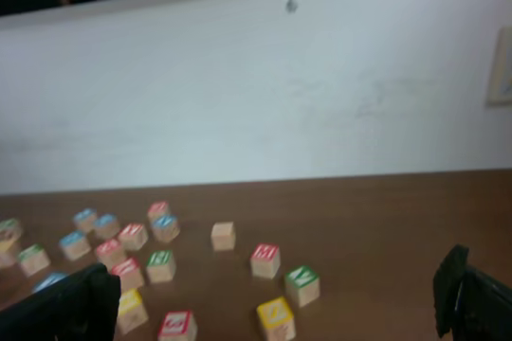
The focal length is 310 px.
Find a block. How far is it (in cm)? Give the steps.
Location: (275, 314)
Endpoints: (261, 326), (293, 315)
Span in pixels = sqrt((293 - 261)^2 + (326 - 315)^2) = 34 px
True span ≈ 3.5 cm
Depth = focal length * true span / span in pixels = 310 * 3.5 / 34 = 31.9 cm
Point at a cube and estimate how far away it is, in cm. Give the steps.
Location: (178, 328)
Endpoints: (161, 325), (196, 325)
Span in pixels = 196 - 161 = 35 px
True span ≈ 3.7 cm
Depth = focal length * true span / span in pixels = 310 * 3.7 / 35 = 32.8 cm
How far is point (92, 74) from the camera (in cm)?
62.2
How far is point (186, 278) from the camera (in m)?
0.432
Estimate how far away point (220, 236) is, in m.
0.468
